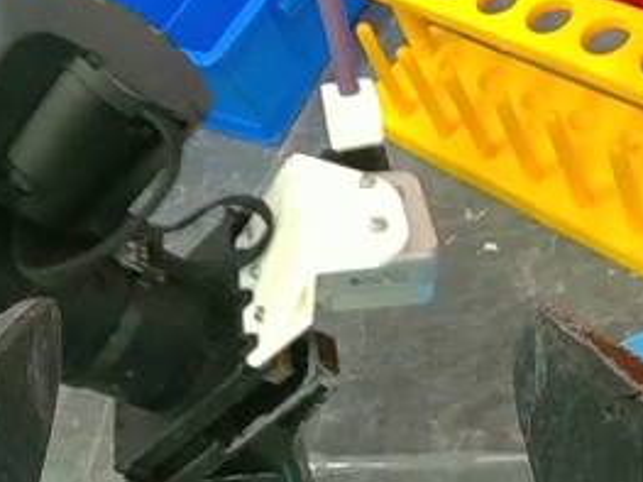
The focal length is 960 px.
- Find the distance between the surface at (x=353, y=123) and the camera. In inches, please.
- Around 12.6 inches.
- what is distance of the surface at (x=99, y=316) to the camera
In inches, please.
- 12.3 inches or so.
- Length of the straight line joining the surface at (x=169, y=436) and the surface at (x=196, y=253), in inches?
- Around 2.7 inches, point to point.
